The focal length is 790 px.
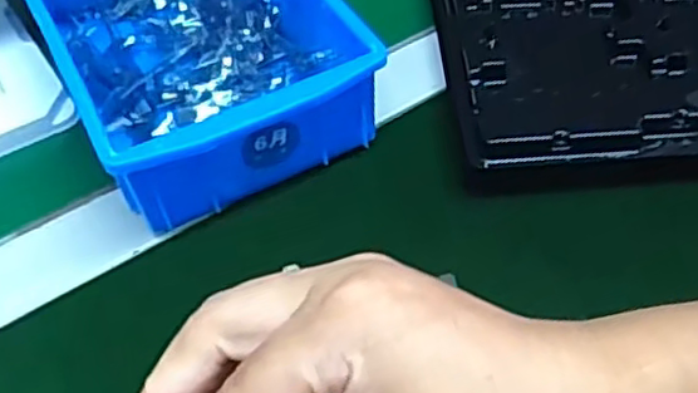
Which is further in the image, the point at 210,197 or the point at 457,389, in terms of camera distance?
the point at 210,197

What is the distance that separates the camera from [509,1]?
1.480 feet

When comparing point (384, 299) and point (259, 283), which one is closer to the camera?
point (384, 299)

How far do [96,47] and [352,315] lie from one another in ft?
1.054

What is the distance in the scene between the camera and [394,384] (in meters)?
0.194

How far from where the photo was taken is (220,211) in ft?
1.294

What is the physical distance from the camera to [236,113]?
0.349m

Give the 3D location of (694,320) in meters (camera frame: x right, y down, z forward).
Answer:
(0.103, 0.037, 0.225)

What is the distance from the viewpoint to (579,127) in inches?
14.62

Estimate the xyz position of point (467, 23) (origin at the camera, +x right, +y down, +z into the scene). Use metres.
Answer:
(0.069, -0.100, 0.449)

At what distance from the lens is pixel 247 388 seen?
0.682ft

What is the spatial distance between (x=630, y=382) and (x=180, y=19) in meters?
0.347

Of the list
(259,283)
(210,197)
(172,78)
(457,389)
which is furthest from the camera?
(172,78)

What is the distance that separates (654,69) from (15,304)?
1.089ft

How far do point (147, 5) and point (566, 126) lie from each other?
0.258 metres

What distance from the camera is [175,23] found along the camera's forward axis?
0.468 metres

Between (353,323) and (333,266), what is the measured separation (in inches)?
0.97

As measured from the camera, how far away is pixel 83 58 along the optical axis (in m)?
0.459

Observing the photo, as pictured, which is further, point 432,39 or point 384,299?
point 432,39

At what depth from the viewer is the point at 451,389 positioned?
7.57 inches

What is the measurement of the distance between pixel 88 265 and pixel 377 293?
0.223 m

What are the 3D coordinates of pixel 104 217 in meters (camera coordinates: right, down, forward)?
(-0.115, 0.010, 0.402)

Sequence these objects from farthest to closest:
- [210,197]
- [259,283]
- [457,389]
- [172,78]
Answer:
[172,78] → [210,197] → [259,283] → [457,389]
